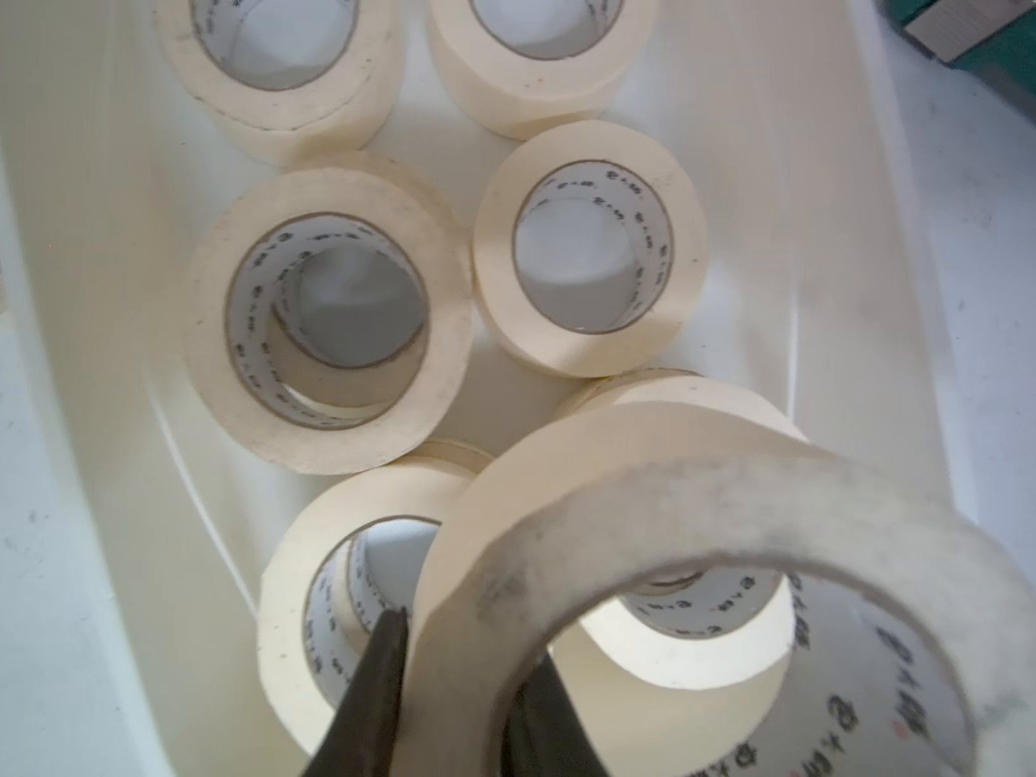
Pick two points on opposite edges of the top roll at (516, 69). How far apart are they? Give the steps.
Physical span ≈ 9.4 cm
Opposite edges: (438, 69), (625, 69)
Span in pixels = 625 - 438 = 187 px
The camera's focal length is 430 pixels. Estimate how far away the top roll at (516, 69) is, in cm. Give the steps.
Depth = focal length · physical span / span in pixels = 430 · 9.4 / 187 = 21.6 cm
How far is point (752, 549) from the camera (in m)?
0.066
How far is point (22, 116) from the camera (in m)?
0.161
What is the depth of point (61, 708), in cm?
23.6
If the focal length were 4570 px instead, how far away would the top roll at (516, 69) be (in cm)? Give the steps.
Depth = focal length · physical span / span in pixels = 4570 · 9.4 / 187 = 229.7 cm
